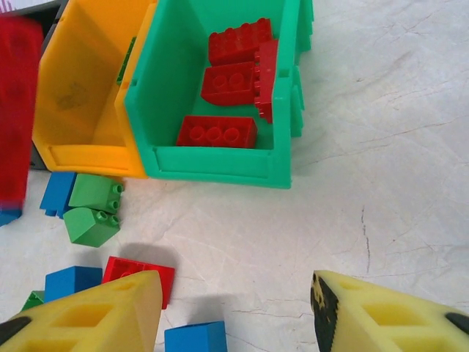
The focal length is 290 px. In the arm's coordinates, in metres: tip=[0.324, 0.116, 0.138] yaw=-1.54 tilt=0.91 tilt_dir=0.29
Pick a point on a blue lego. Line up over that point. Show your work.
Blue lego: at (207, 336)
Where the gripper would land: (291, 294)
Offset right in the image ≈ -0.051 m
Offset up in the image ≈ -0.025 m
Image right, in the arm's axes = (cos(yaw), sin(yaw)) = (cos(-1.54), sin(-1.54)) = (0.031, -1.000)
Image up, in the arm's axes = (-sin(yaw), cos(yaw)) = (1.000, 0.031)
Move = offset right * image right + offset up * image up = -0.051 * (0.031, -1.000) + (-0.025) * (1.000, 0.031) = (-0.027, 0.050) m
New position = tip + move = (0.324, 0.116) + (-0.027, 0.050) = (0.297, 0.166) m
Length of the move = sqrt((-0.027)^2 + 0.050^2) = 0.057 m
Lined up before moving (within 0.02 m)? 0.057 >= 0.02, so no
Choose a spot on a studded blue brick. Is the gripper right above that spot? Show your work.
Studded blue brick: at (56, 198)
Where the gripper would land: (291, 294)
Offset right in the image ≈ -0.209 m
Offset up in the image ≈ 0.085 m
Image right, in the arm's axes = (cos(yaw), sin(yaw)) = (cos(-1.54), sin(-1.54)) = (0.031, -1.000)
Image up, in the arm's axes = (-sin(yaw), cos(yaw)) = (1.000, 0.031)
Move = offset right * image right + offset up * image up = -0.209 * (0.031, -1.000) + 0.085 * (1.000, 0.031) = (0.079, 0.212) m
New position = tip + move = (0.324, 0.116) + (0.079, 0.212) = (0.403, 0.328) m
Length of the move = sqrt(0.079^2 + 0.212^2) = 0.226 m
Lined up (within 0.02 m)? 0.226 >= 0.02, so no
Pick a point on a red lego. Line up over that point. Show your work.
Red lego: at (235, 45)
Where the gripper would land: (291, 294)
Offset right in the image ≈ -0.030 m
Offset up in the image ≈ 0.218 m
Image right, in the arm's axes = (cos(yaw), sin(yaw)) = (cos(-1.54), sin(-1.54)) = (0.031, -1.000)
Image up, in the arm's axes = (-sin(yaw), cos(yaw)) = (1.000, 0.031)
Move = offset right * image right + offset up * image up = -0.030 * (0.031, -1.000) + 0.218 * (1.000, 0.031) = (0.217, 0.037) m
New position = tip + move = (0.324, 0.116) + (0.217, 0.037) = (0.541, 0.153) m
Length of the move = sqrt(0.217^2 + 0.037^2) = 0.220 m
Lined up before moving (within 0.02 m)? 0.220 >= 0.02, so no
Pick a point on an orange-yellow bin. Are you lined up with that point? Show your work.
Orange-yellow bin: at (82, 135)
Where the gripper would land: (291, 294)
Offset right in the image ≈ -0.207 m
Offset up in the image ≈ 0.160 m
Image right, in the arm's axes = (cos(yaw), sin(yaw)) = (cos(-1.54), sin(-1.54)) = (0.031, -1.000)
Image up, in the arm's axes = (-sin(yaw), cos(yaw)) = (1.000, 0.031)
Move = offset right * image right + offset up * image up = -0.207 * (0.031, -1.000) + 0.160 * (1.000, 0.031) = (0.154, 0.212) m
New position = tip + move = (0.324, 0.116) + (0.154, 0.212) = (0.478, 0.328) m
Length of the move = sqrt(0.154^2 + 0.212^2) = 0.262 m
Lined up (within 0.02 m)? 0.262 >= 0.02, so no
